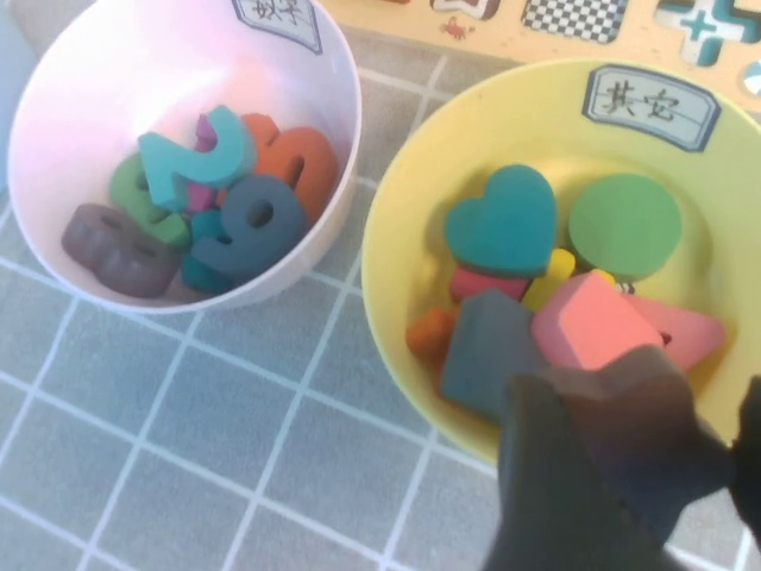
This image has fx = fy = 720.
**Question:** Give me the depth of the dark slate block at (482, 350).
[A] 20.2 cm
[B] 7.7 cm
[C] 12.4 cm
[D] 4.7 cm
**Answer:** [A] 20.2 cm

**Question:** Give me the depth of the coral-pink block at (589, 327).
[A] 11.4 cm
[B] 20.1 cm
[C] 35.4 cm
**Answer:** [B] 20.1 cm

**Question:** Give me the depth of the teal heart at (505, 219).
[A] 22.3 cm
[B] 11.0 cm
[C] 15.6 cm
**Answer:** [A] 22.3 cm

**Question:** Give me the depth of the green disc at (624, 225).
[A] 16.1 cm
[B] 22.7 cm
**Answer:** [B] 22.7 cm

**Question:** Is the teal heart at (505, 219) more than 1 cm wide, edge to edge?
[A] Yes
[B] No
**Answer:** [A] Yes

